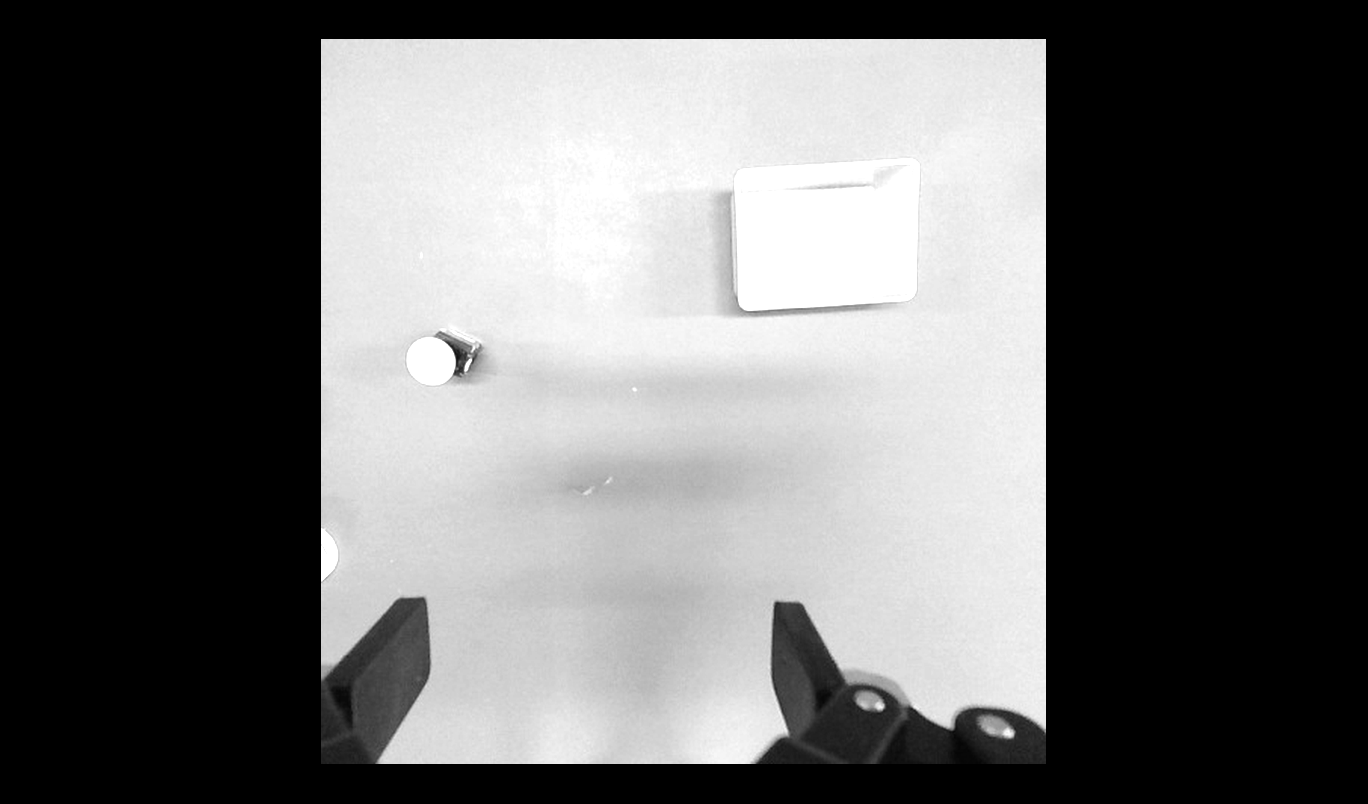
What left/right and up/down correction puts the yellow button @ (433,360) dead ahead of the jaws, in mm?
Left: 156 mm, up: 59 mm.

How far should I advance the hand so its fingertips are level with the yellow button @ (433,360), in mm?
316 mm.

